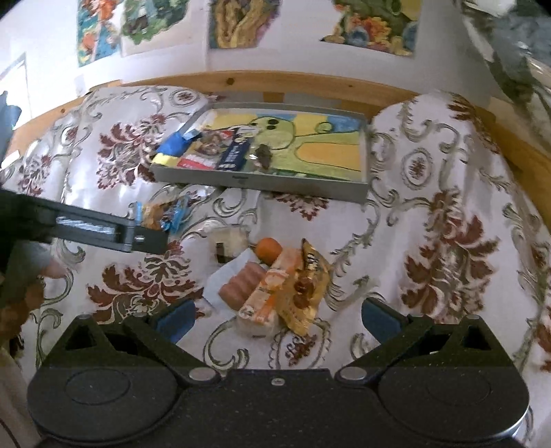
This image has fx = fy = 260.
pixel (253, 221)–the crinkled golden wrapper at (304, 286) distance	0.15 meters.
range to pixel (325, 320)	0.25 meters.
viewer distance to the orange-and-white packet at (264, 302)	0.24 meters.
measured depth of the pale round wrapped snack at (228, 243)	0.33 meters.
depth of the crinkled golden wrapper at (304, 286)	0.26 meters.
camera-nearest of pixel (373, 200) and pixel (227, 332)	Pixel (227, 332).
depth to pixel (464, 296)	0.21 meters.
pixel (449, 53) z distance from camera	0.42 meters.
